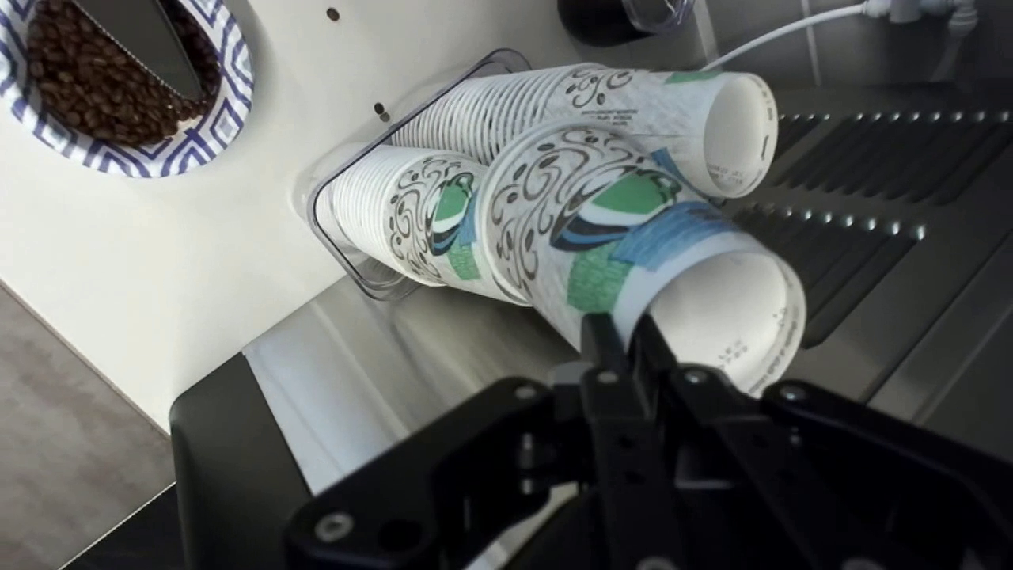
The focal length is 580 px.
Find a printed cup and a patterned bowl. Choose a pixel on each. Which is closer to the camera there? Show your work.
Printed cup: pixel (698, 115), depth ≈ 27.1 cm
Patterned bowl: pixel (156, 161), depth ≈ 40.8 cm
Depths: 27.1 < 40.8
Answer: printed cup
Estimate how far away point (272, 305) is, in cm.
50.7
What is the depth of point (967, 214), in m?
0.27
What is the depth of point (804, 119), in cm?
41.3
